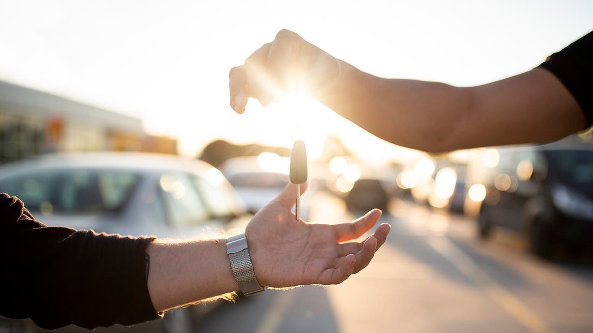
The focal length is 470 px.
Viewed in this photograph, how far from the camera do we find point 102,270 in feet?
4.93

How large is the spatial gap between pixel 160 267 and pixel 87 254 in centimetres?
23

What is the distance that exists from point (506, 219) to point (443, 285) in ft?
15.8

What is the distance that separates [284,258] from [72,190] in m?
2.91

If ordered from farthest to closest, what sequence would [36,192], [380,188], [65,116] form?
[65,116] > [380,188] > [36,192]

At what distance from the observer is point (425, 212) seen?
70.8ft

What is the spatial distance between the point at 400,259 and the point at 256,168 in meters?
3.50

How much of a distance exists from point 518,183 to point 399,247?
309 centimetres

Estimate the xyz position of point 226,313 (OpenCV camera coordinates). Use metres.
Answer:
(-0.85, 1.78, 5.68)

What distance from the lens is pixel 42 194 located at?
156 inches

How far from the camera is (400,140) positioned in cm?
159

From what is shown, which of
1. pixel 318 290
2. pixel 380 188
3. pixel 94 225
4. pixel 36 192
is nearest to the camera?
pixel 94 225

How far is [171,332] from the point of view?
383 centimetres

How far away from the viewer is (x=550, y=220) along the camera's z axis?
900cm

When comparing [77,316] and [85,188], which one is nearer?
[77,316]

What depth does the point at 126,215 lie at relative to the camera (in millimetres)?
3625

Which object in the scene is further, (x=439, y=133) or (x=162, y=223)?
(x=162, y=223)

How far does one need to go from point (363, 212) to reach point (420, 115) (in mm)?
18682

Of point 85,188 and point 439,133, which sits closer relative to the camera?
point 439,133

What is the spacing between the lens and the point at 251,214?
234 inches

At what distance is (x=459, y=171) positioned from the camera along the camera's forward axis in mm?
21016

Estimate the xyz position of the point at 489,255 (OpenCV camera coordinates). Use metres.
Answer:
(4.18, 1.92, 10.14)

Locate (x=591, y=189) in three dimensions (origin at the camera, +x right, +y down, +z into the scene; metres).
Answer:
(5.39, 0.42, 8.57)
